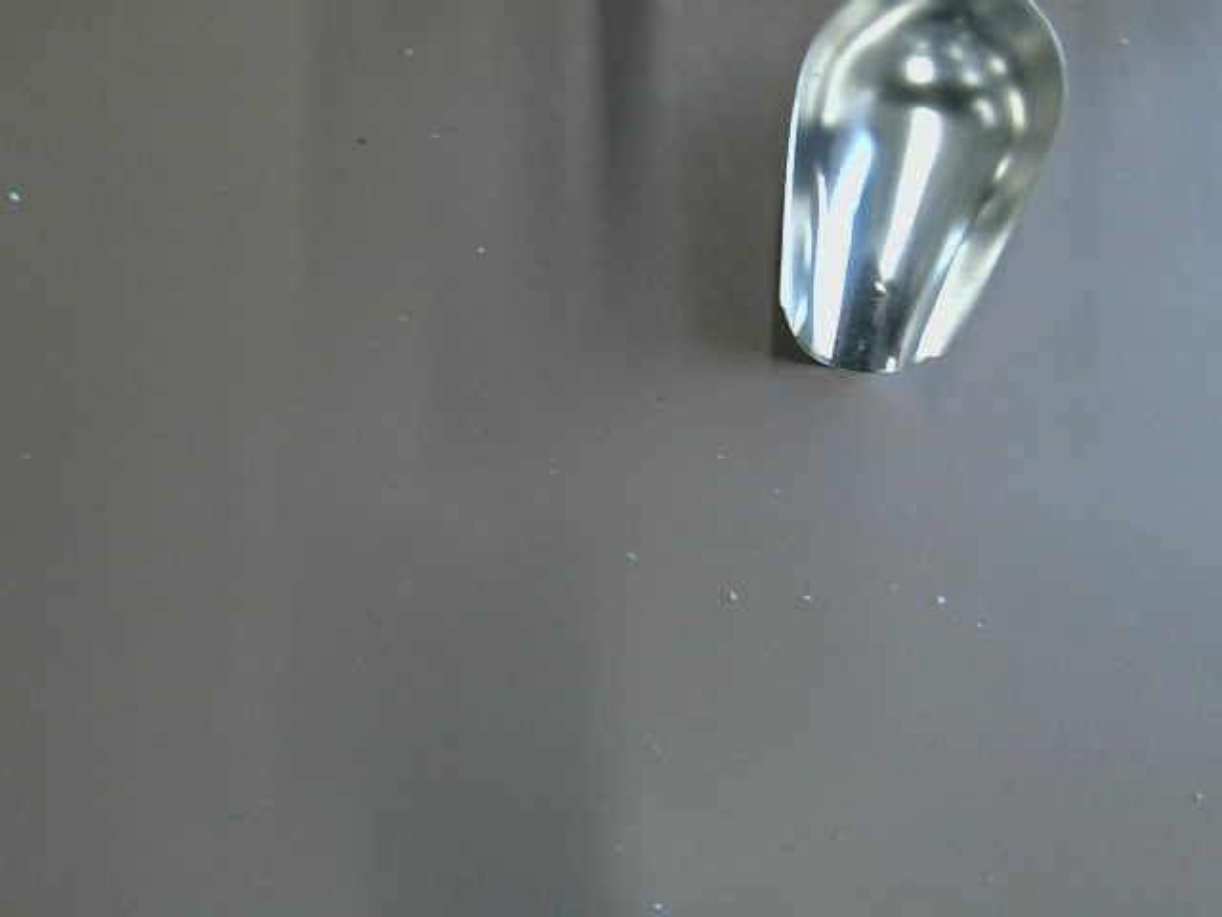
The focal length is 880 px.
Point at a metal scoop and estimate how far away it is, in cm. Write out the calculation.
Position in the image: (930, 100)
Opposite edges: (789, 174), (1029, 192)
Size in pixels = √((1029 − 789)² + (192 − 174)²) = 241 px
Real size ≈ 9.1 cm
Depth = focal length × real size / size in pixels = 880 × 9.1 / 241 = 33.2 cm
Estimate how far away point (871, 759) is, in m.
0.340
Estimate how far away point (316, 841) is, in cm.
34.2
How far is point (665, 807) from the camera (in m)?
0.341
